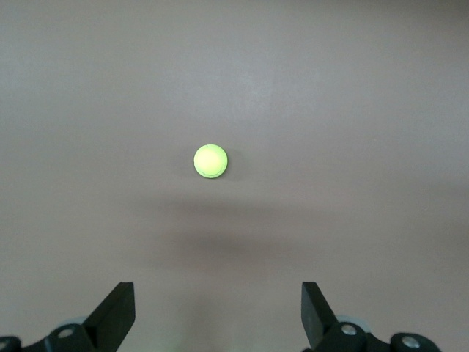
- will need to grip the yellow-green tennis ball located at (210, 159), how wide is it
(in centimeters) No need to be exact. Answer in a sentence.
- A grasp on the yellow-green tennis ball located at (210, 159) requires a jaw opening of about 6 cm.
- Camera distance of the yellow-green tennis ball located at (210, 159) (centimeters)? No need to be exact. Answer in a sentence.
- Relative to the camera, the yellow-green tennis ball located at (210, 159) sits at a depth of 55 cm.
